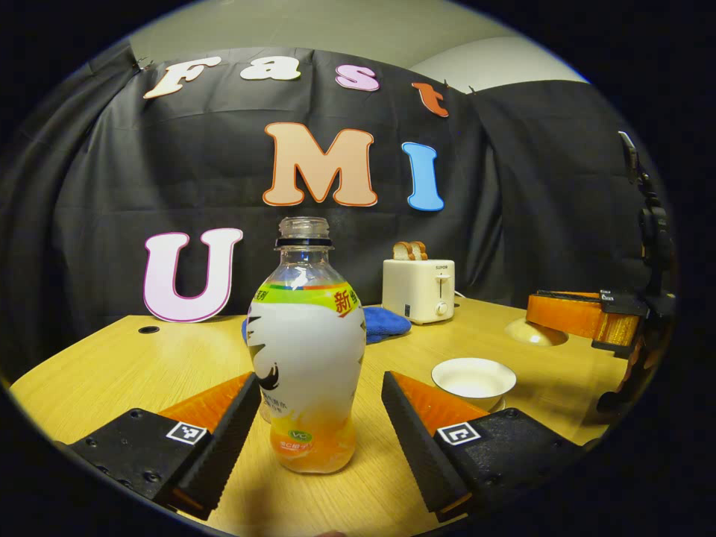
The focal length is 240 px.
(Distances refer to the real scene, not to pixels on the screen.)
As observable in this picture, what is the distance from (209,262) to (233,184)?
1.036ft

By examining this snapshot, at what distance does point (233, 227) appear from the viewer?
0.709 m

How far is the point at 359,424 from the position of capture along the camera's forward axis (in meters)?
0.215

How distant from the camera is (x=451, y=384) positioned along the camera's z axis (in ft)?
0.677

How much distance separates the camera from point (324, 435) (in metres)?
0.128

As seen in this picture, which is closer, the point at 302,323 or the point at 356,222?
the point at 302,323

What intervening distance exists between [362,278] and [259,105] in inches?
34.10

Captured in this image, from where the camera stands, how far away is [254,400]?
0.377 feet

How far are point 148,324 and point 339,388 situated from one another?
2.229ft

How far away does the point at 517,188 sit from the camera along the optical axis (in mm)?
990

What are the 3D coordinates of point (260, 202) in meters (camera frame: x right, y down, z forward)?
(-0.320, -0.255, 0.725)

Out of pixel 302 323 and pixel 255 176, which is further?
pixel 255 176

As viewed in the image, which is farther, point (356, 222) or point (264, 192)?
point (356, 222)

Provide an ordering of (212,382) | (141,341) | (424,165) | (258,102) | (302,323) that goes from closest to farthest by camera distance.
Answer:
1. (302,323)
2. (212,382)
3. (141,341)
4. (258,102)
5. (424,165)

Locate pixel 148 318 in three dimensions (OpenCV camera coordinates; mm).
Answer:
(-646, 181, 518)

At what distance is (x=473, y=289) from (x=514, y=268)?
293mm

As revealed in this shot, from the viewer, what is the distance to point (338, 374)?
0.403 ft

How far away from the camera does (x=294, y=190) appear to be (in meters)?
0.732

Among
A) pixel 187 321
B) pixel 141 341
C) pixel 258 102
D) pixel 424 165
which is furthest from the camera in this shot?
pixel 424 165

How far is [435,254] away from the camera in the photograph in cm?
94.9

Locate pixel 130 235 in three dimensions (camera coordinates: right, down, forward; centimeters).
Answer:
(-81.2, -14.6, 56.4)

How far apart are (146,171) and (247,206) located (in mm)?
479

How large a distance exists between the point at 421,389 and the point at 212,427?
11.1 centimetres
